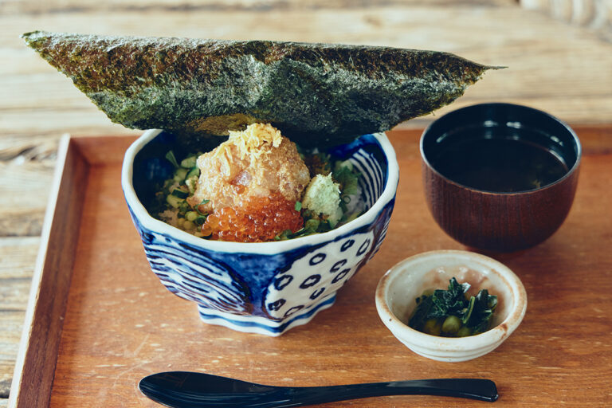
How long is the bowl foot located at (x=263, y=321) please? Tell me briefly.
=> About 3.1 inches, I think.
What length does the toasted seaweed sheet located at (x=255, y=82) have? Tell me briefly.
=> 9.8 inches.
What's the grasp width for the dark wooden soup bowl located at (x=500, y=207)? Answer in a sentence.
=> It measures about 4.0 inches.
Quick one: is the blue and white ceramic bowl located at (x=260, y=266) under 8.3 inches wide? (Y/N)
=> Y
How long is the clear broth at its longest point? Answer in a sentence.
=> I'd say 3.5 inches.
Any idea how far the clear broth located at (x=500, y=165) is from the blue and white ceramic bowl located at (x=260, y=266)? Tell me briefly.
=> About 8.0 inches, straight-line.
